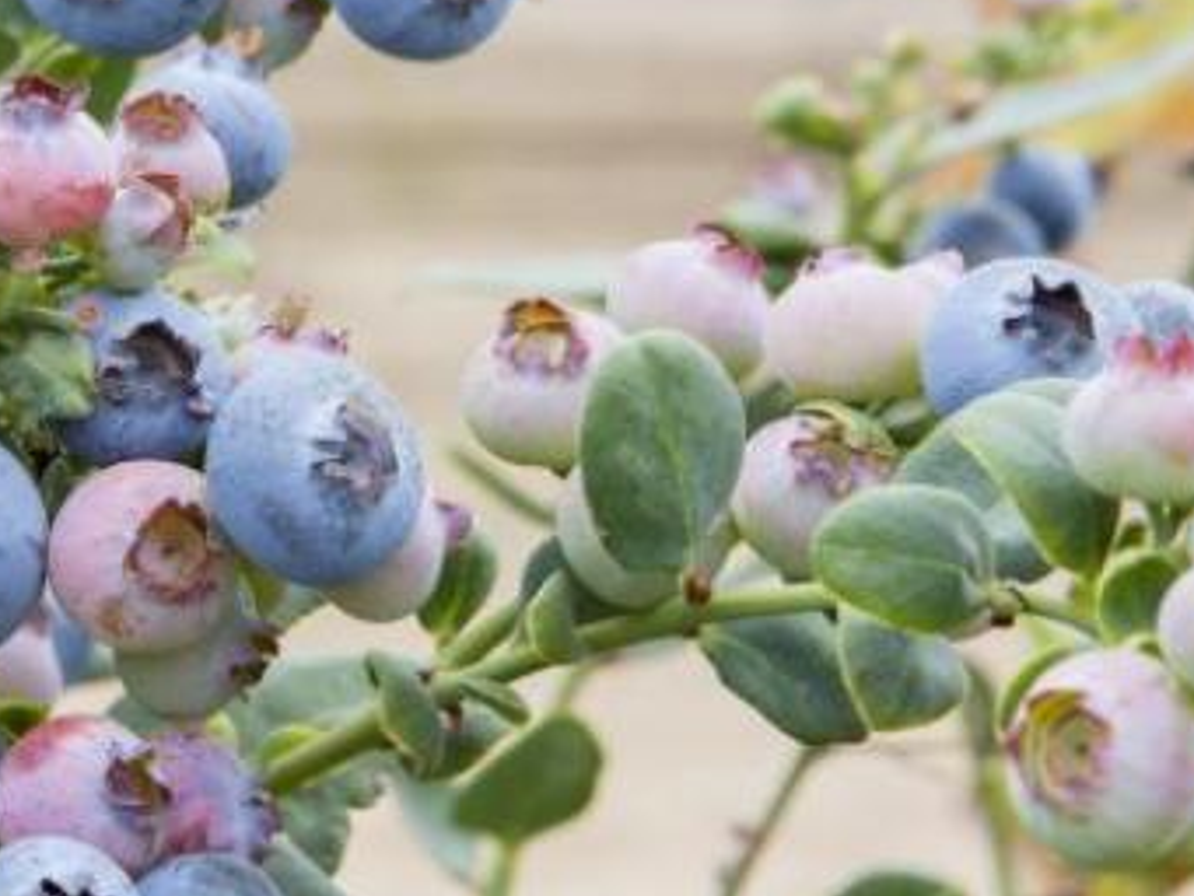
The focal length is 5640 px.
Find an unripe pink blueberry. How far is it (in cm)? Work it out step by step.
Position in the image: (1108, 761)
Endpoints: (1087, 652), (1129, 869)
Apparent size = sqrt((1129 - 1087)**2 + (869 - 652)**2) = 221 px
True size ~ 1.4 cm
Distance from the camera = focal length * true size / apparent size = 5640 * 1.4 / 221 = 35.7 cm
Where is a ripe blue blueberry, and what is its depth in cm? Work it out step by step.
Position in the image: (313, 470)
Endpoints: (271, 358), (355, 575)
Apparent size = sqrt((355 - 271)**2 + (575 - 358)**2) = 233 px
True size ~ 1.5 cm
Distance from the camera = focal length * true size / apparent size = 5640 * 1.5 / 233 = 36.3 cm
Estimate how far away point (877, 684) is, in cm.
38.6
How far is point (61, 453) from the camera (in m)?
0.383
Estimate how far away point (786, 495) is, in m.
0.384
